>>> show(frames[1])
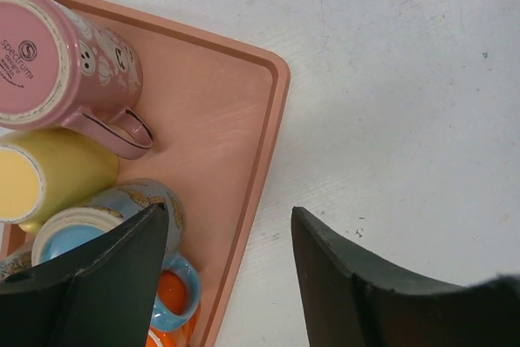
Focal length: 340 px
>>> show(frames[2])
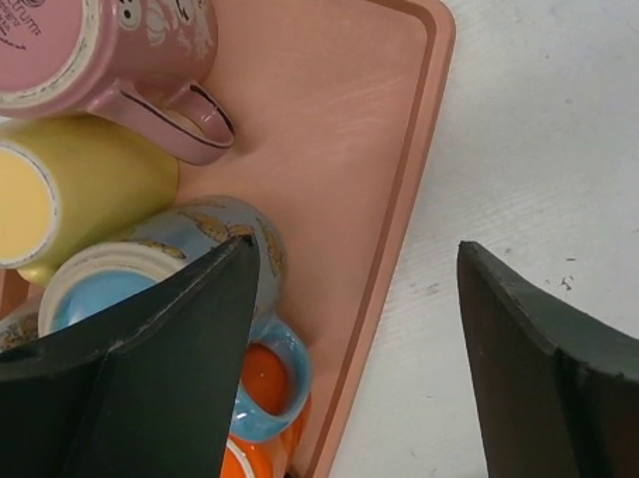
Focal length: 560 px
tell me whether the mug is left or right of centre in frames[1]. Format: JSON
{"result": "left"}
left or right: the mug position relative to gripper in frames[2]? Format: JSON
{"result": "left"}
